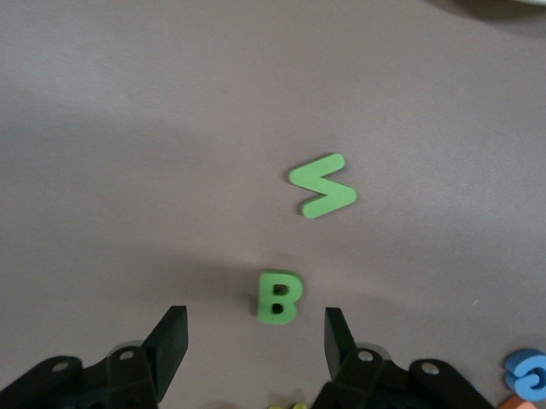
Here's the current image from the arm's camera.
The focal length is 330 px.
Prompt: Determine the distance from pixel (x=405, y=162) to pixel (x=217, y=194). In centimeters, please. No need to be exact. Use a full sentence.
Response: In the real scene, pixel (x=405, y=162) and pixel (x=217, y=194) are separated by 11 cm, point to point.

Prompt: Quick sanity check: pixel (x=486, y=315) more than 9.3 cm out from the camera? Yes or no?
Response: yes

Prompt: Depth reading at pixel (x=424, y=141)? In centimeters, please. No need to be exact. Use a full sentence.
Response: The estimated depth of pixel (x=424, y=141) from the camera is 19 cm.

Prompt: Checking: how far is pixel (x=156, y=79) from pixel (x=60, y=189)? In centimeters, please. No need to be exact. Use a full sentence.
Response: As the crow flies, pixel (x=156, y=79) to pixel (x=60, y=189) is 8 cm.

